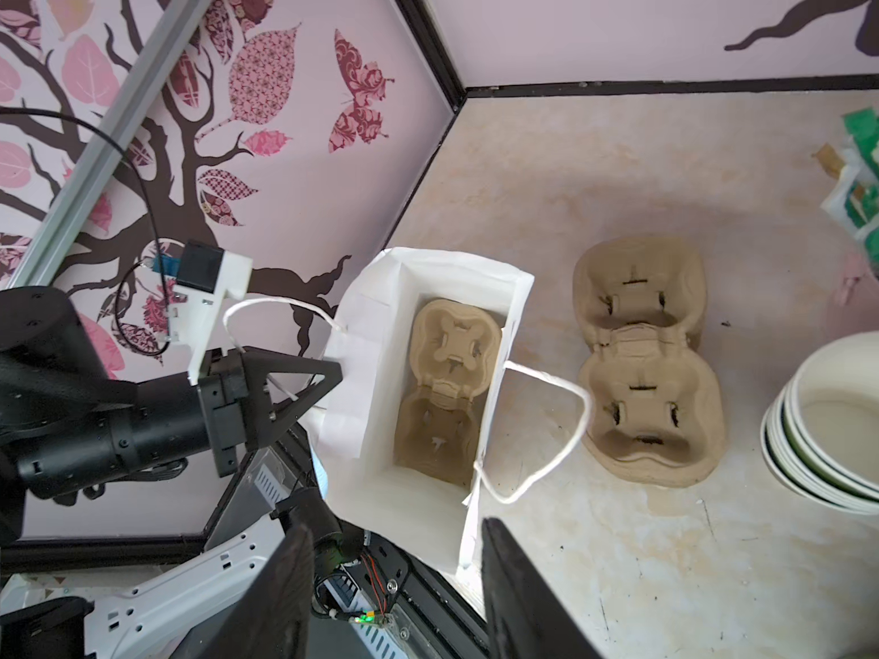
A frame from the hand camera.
Q1. If this photo were flipped vertically, which side would the tan moulded-pulp two-cup carrier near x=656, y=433 be on, left or right?
A1. right

Q2. Pushing the tan moulded-pulp two-cup carrier from its right side in the image, would it travel toward the middle or the edge of the photo?
A2. the middle

